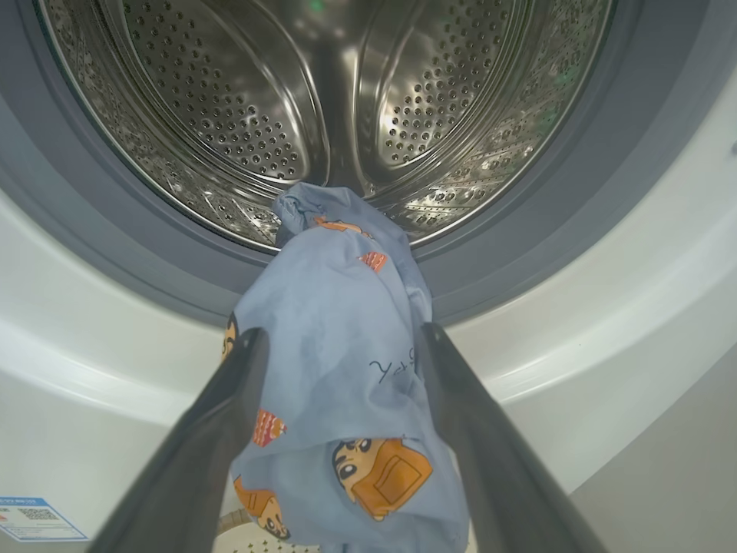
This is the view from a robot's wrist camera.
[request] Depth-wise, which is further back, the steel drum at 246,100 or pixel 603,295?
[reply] the steel drum at 246,100
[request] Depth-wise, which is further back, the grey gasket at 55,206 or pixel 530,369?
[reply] pixel 530,369
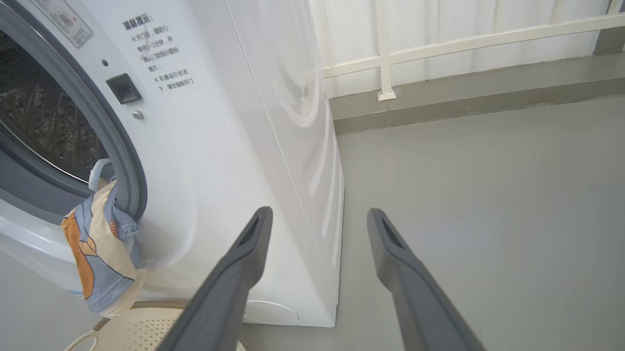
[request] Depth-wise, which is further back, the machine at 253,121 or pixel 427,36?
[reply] pixel 427,36
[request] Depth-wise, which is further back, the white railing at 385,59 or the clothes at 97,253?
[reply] the white railing
